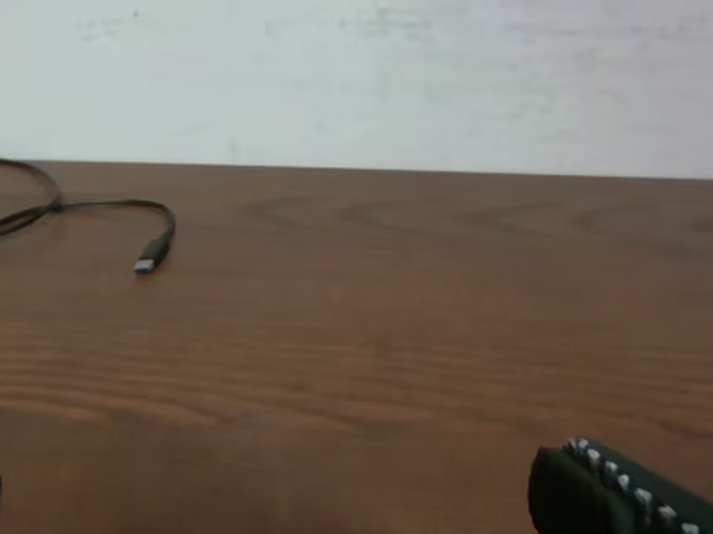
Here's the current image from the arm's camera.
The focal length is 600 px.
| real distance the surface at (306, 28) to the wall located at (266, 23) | 4 centimetres |
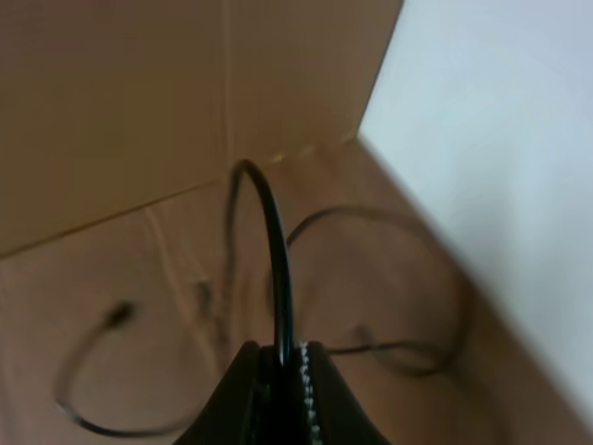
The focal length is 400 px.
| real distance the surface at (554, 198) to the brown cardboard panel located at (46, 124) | 49 centimetres |
